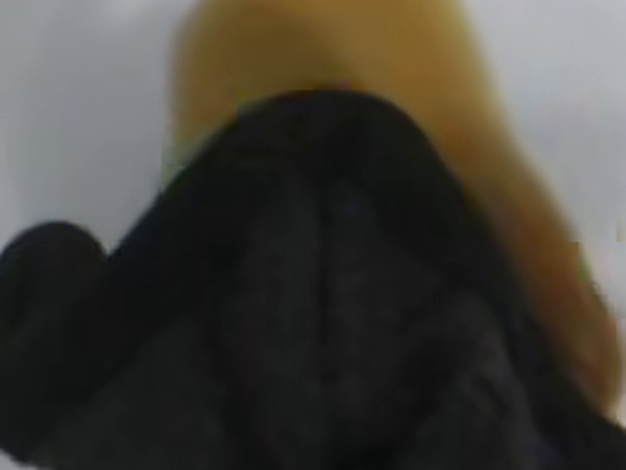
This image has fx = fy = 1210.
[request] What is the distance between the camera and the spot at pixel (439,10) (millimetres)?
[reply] 143
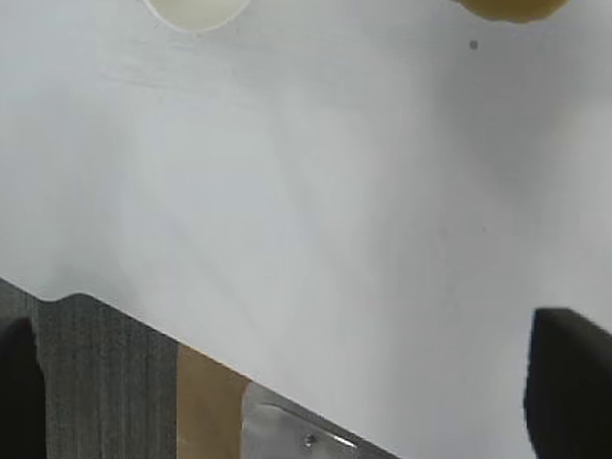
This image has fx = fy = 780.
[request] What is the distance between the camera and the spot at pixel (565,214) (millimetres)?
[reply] 325
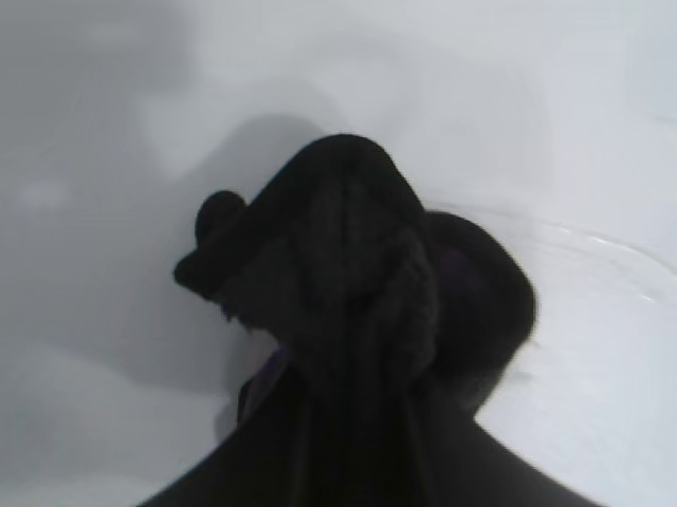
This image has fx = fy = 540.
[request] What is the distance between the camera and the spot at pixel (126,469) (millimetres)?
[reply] 152
